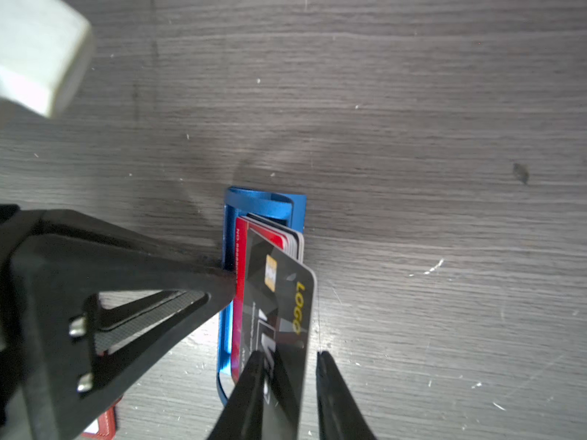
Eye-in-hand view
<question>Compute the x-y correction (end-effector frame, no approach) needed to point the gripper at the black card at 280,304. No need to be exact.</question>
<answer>1 centimeter left; 2 centimeters up</answer>
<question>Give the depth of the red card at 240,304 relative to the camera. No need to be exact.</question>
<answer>12 centimeters</answer>
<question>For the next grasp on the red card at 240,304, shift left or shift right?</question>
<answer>left</answer>
